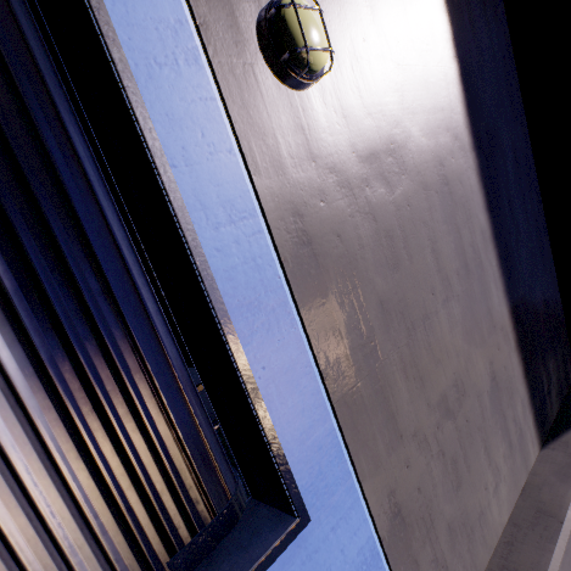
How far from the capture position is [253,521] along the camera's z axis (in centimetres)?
213

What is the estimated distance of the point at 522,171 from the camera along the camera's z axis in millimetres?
5174

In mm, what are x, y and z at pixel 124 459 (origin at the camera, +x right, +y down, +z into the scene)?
(-787, 855, 1820)

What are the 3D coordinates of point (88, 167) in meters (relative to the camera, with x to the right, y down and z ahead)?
(-0.98, -0.58, 2.00)

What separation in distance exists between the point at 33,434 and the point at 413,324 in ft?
8.41

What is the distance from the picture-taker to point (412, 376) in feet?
9.71

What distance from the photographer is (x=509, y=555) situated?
11.3 ft

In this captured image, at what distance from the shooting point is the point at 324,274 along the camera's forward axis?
245cm

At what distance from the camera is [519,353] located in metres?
4.48

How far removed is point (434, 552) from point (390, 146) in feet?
10.4

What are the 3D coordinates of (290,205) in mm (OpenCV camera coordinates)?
(28, -457, 2337)

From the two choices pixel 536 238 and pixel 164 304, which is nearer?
pixel 536 238

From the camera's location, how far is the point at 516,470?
4090 millimetres

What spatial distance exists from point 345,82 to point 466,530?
148 inches

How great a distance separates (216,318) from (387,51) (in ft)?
8.74

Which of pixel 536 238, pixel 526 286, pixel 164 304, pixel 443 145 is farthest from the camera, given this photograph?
pixel 164 304

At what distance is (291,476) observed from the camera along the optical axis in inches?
80.7

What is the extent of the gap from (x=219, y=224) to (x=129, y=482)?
4.44 feet

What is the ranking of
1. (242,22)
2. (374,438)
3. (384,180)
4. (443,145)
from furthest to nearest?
(443,145), (384,180), (374,438), (242,22)

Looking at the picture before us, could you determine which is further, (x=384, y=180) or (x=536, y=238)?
(x=536, y=238)

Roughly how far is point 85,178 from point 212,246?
2.30 feet

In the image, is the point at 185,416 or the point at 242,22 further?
the point at 242,22

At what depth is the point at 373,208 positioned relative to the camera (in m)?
2.89
